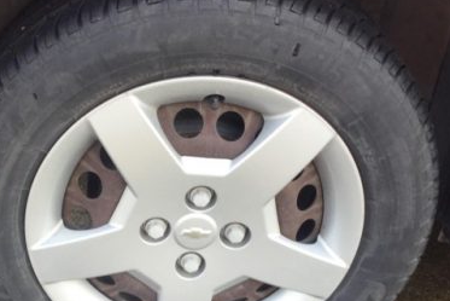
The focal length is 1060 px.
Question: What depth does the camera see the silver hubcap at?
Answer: It's roughly 1.30 m from the lens.

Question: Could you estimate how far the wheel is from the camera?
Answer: 1.26 m, roughly.

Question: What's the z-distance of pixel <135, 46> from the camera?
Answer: Maybe 1.19 m.

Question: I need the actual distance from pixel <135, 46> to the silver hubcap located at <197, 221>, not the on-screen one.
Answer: approx 0.23 m

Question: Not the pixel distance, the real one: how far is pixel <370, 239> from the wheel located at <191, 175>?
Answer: They're about 0.24 m apart.

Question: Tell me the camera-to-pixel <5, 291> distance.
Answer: Pixel <5, 291> sits about 1.35 m away.

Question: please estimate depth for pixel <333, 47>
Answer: Around 1.20 m.

